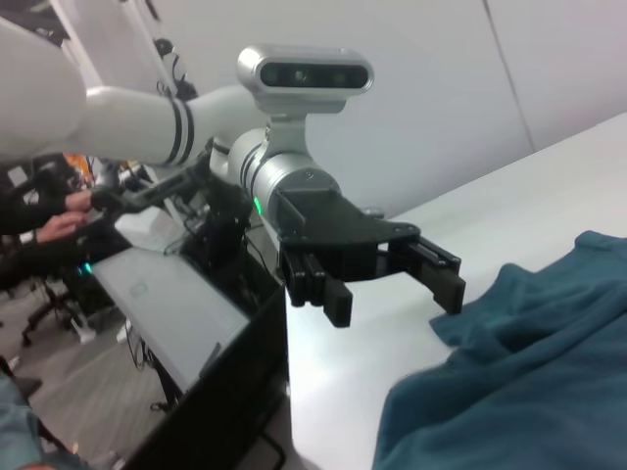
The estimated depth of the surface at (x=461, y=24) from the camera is 83 cm.
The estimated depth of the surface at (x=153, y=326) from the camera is 169 cm.
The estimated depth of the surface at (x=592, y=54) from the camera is 83 cm.
